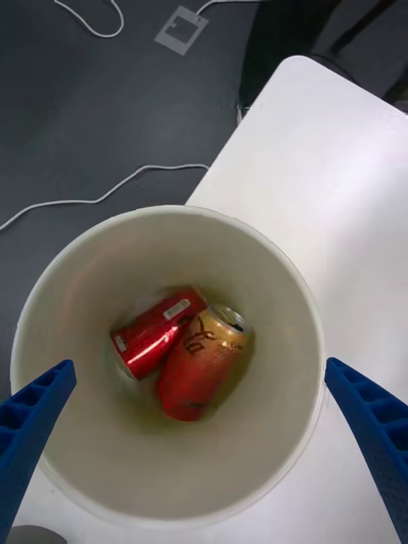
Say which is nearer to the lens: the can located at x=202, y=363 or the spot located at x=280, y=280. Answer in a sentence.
It's the spot located at x=280, y=280.
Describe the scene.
A round, off-white container sits on a white table, seen from above, with two soda cans lying inside it. One can is shiny red and the other fades from red to a golden orange. Blue gripper fingers show at the left and right edges, and white cables lie on the dark floor beyond the table.
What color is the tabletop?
White
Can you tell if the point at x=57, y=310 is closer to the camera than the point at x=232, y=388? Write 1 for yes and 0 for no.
1
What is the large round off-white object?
An open bin or bucket
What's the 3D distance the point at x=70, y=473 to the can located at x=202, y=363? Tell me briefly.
roughly 170mm
